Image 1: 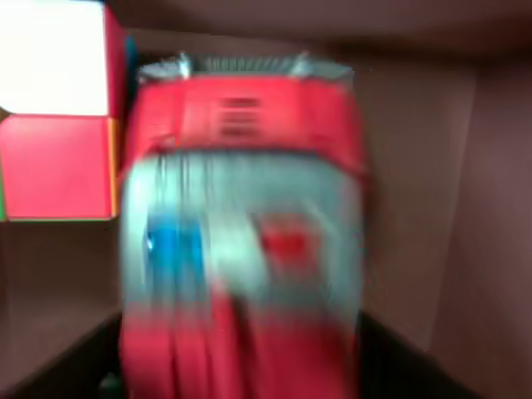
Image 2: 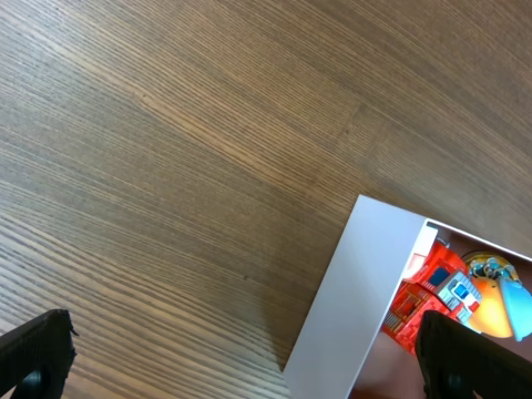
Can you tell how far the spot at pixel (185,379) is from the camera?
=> 322 mm.
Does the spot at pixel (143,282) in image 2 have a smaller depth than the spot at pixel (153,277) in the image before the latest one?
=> Nope.
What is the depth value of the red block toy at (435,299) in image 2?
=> 289 mm.
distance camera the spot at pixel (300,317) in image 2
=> 339 mm.
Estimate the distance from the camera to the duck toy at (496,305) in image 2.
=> 298 mm.
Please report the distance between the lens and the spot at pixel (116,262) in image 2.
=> 287 mm.
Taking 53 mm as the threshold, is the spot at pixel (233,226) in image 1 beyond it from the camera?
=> Yep.
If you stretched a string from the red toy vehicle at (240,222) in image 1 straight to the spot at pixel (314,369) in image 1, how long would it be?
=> 31 mm.
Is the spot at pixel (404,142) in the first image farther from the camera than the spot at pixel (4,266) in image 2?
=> Nope.
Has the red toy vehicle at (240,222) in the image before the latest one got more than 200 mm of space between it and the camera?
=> Nope.
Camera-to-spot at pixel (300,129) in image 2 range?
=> 305 mm.
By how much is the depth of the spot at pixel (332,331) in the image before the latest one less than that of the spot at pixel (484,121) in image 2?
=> 281 mm.
